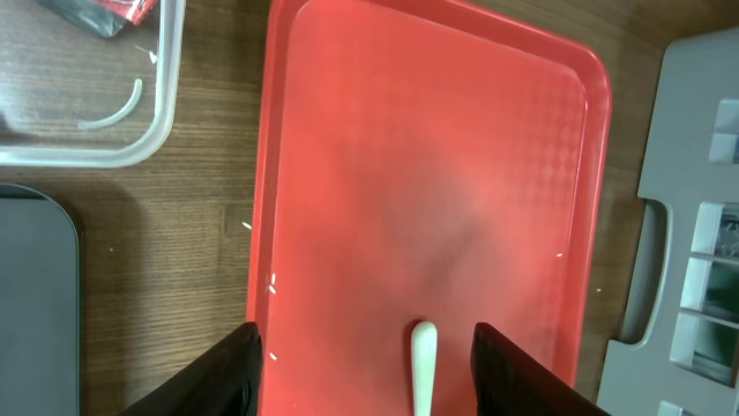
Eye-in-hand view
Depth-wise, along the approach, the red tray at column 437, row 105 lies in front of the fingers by 8.2 inches.
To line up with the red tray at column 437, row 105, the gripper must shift right.
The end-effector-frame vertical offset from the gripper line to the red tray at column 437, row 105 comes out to 0.8 inches up.
